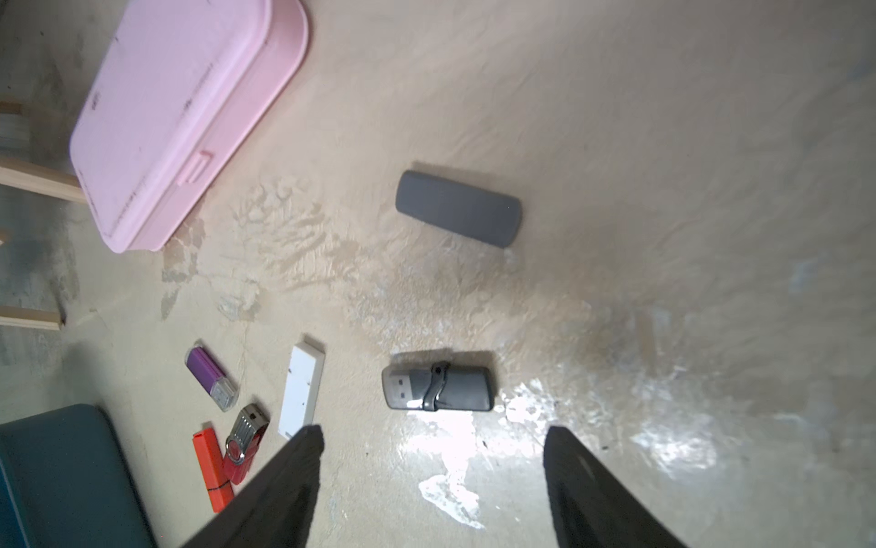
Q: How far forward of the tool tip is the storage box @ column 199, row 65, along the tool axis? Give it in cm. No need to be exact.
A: The approach-axis offset between the TCP and the storage box @ column 199, row 65 is 11 centimetres.
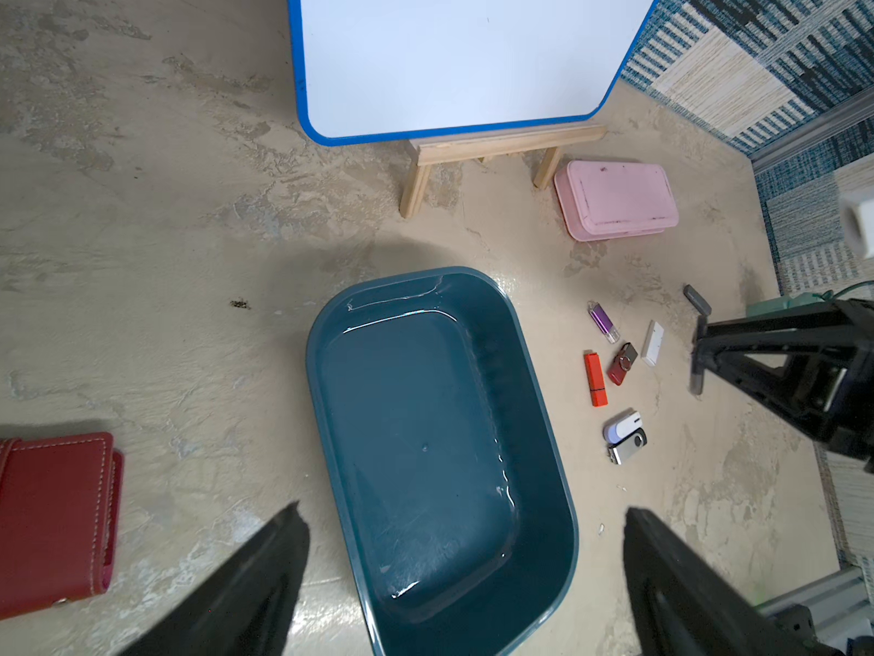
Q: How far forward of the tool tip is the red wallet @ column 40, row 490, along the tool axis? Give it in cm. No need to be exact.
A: The approach-axis offset between the TCP and the red wallet @ column 40, row 490 is 7 centimetres.
